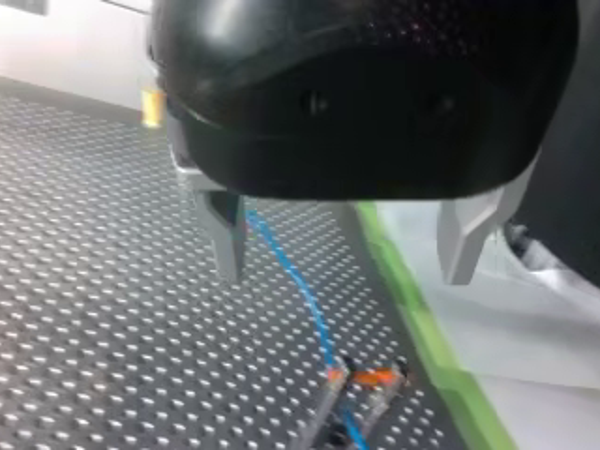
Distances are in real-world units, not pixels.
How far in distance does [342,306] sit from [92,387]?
10.03 inches

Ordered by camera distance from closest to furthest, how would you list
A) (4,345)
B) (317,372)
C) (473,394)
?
(4,345) → (317,372) → (473,394)

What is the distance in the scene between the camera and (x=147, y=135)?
0.738m

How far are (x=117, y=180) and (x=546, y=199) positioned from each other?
2.131 ft

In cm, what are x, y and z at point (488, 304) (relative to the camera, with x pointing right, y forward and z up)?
(22.8, 68.8, -9.7)

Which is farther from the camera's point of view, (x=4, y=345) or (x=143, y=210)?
(x=143, y=210)

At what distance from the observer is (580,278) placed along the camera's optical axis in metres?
0.849

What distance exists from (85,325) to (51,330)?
0.077 ft

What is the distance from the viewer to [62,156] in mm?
619

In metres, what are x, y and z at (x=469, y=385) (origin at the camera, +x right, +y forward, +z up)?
(0.155, 0.518, -0.147)

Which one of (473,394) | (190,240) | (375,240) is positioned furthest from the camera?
(375,240)

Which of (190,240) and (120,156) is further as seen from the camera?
(120,156)

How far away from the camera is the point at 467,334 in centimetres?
59.7

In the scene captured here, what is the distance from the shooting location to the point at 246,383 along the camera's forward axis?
16.73 inches

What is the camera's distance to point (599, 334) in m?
0.717

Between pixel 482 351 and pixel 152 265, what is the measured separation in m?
0.338

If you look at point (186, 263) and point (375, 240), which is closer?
point (186, 263)

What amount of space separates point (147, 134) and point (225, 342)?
38.3 cm

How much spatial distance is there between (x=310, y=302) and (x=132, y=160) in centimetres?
28.3

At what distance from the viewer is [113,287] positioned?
18.31 inches

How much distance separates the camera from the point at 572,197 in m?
0.857

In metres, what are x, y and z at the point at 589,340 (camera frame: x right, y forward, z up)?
(0.353, 0.693, -0.141)

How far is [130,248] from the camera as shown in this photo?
520 mm
